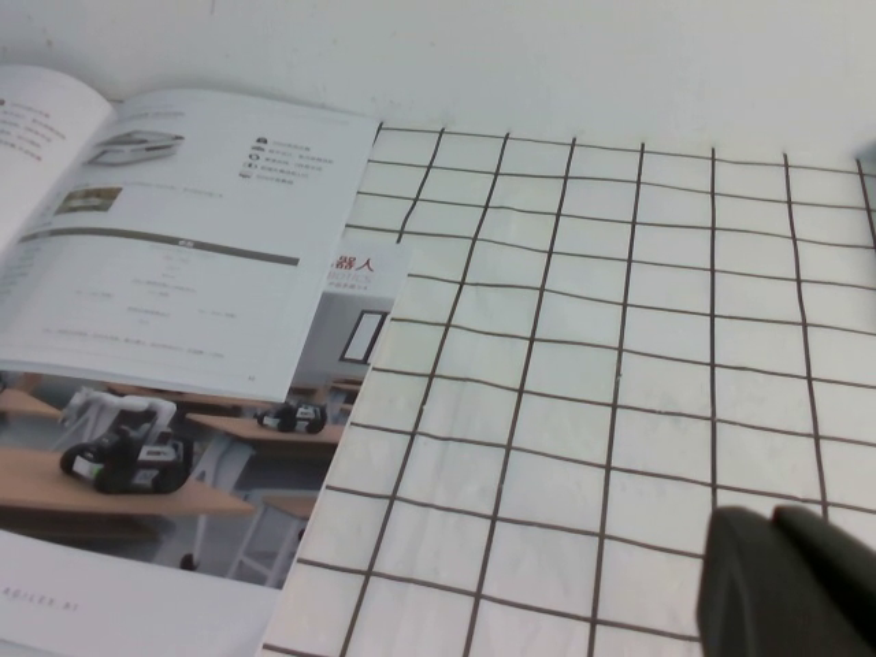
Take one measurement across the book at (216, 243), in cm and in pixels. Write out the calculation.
True size ≈ 19.6 cm
Edges: (32, 221), (332, 258)
Size in the image = √((332 − 32)² + (258 − 221)²) = 302 px
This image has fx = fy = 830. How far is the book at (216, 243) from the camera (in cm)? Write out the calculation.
Distance = focal length × true size / size in the image = 830 × 19.6 / 302 = 53.9 cm
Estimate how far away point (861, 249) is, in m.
0.50
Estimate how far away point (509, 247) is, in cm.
51.4
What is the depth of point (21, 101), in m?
0.59
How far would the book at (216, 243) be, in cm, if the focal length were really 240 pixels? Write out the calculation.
Distance = focal length × true size / size in the image = 240 × 19.6 / 302 = 15.6 cm
